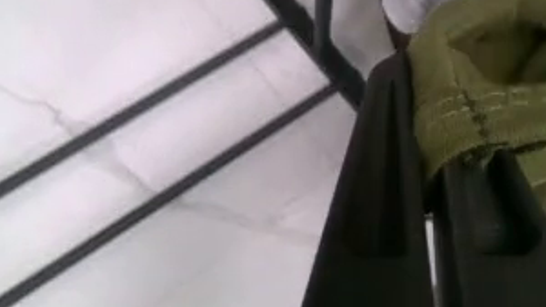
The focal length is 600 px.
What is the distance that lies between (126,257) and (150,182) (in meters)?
0.107

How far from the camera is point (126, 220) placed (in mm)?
872

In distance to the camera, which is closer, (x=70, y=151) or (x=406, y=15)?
(x=406, y=15)

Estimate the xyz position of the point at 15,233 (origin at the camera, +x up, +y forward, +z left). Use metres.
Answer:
(-0.105, 0.884, 0.345)

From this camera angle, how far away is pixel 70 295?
850 millimetres

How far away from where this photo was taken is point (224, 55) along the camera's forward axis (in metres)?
0.954

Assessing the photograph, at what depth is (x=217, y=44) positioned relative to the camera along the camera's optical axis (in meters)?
0.974

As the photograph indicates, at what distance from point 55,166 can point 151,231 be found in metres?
0.175

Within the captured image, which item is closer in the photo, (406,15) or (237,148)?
(406,15)

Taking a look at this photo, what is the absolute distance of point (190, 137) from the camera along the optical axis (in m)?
0.920

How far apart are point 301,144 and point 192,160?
0.162 metres

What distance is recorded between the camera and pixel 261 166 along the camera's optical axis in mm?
897

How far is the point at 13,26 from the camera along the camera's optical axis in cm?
100.0

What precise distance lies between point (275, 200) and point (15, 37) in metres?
0.498

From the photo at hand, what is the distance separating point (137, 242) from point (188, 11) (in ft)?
1.257

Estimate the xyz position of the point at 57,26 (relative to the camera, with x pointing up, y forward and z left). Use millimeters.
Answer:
(209, 997, 343)

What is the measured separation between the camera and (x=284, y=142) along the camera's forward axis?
35.72 inches

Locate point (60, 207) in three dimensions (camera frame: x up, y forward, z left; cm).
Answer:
(-7.3, 89.4, 29.1)

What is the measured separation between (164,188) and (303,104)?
0.777 ft

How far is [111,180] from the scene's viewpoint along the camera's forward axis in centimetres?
90.3
